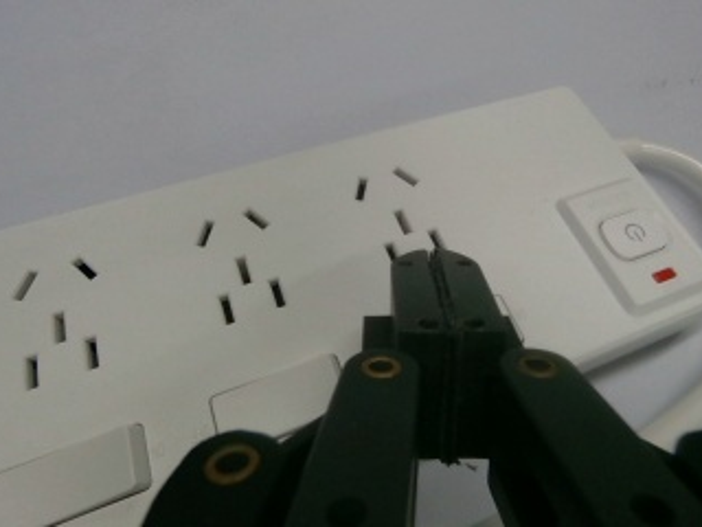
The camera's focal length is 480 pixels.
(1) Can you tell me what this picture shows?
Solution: It shows a white power strip with several sets of slots, a power button and a small red light or marker, lying on a pale surface with a dark two-fingered gripper in front.
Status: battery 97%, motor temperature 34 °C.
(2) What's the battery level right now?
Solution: 97%
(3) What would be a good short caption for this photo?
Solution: A dark gripper reaches over a white power strip.
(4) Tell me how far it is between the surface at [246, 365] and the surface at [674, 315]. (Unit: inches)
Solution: 4 in.
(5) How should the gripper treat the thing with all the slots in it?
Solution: Hold it by its outer casing and keep the metal parts of the gripper out of the slots.
